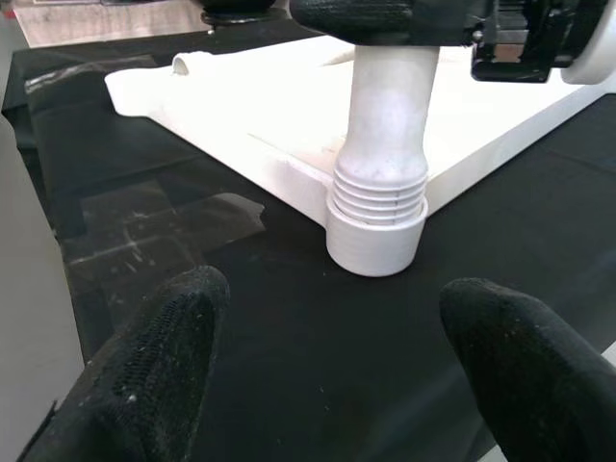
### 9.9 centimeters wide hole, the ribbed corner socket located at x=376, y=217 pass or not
Yes

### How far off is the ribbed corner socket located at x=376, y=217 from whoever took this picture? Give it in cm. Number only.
17.1

